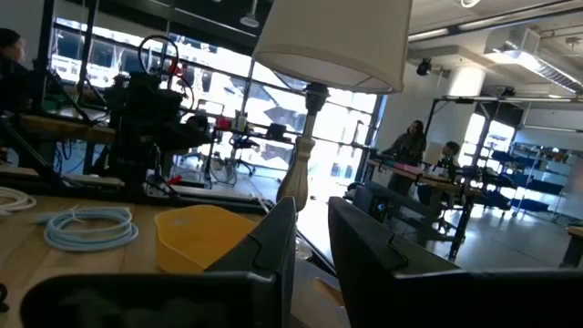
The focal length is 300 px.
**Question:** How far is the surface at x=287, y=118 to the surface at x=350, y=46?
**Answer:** about 13.6 ft

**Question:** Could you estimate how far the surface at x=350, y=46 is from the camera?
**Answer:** about 1.4 ft

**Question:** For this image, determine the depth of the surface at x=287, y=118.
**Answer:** about 14.9 ft

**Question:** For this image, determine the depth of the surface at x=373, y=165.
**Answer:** about 13.1 ft

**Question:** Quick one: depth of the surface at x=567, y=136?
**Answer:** about 15.2 ft

